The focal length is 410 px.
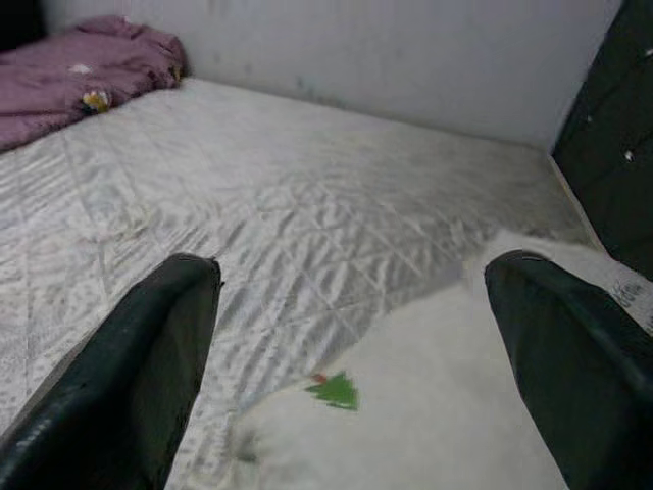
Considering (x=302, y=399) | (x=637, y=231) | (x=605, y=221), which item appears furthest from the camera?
(x=605, y=221)

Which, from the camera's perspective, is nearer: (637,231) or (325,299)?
(325,299)

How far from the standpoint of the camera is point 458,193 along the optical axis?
3.158 ft

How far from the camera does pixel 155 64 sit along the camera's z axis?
1.271 meters

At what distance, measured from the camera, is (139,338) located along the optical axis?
64 millimetres

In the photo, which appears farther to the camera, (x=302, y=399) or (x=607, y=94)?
(x=607, y=94)

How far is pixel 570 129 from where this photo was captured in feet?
3.730

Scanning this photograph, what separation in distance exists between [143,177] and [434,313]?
0.670 m

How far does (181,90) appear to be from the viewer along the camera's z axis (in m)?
1.298

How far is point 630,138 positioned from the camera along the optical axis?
84.5cm

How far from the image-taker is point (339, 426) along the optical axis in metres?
0.327

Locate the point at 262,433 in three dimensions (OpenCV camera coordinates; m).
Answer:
(-0.053, 0.161, 0.351)

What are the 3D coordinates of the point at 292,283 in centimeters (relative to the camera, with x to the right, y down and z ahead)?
(-5.2, 6.4, 64.4)

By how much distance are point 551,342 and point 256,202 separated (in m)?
0.770

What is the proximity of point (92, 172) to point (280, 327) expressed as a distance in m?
0.552

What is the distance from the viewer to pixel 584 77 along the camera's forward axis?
114.2 centimetres

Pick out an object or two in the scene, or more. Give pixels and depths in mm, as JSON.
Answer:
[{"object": "crumpled white fabric pillow", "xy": [429, 429], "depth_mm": 316}]

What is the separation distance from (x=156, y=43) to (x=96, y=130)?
1.602ft
